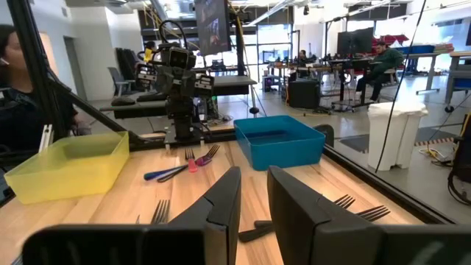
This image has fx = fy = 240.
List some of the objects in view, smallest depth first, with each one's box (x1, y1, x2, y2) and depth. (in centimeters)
1. metal fork: [238, 194, 355, 242], 36.4 cm
2. metal fork: [356, 205, 390, 222], 37.6 cm
3. metal fork: [151, 199, 170, 225], 40.6 cm
4. yellow plastic bin: [4, 132, 130, 204], 50.5 cm
5. blue handled utensil: [144, 165, 188, 180], 54.1 cm
6. metal fork: [185, 149, 197, 173], 65.9 cm
7. black office chair: [314, 124, 334, 148], 72.5 cm
8. blue plastic bin: [234, 116, 325, 171], 73.6 cm
9. computer monitor: [194, 0, 231, 56], 120.3 cm
10. white trash bin: [368, 102, 428, 171], 212.2 cm
11. blue plastic bin: [454, 78, 471, 88], 343.2 cm
12. computer monitor: [337, 27, 374, 54], 413.9 cm
13. blue plastic bin: [394, 45, 435, 54], 438.4 cm
14. black office chair: [107, 67, 135, 96], 491.2 cm
15. computer monitor: [262, 50, 276, 63], 519.6 cm

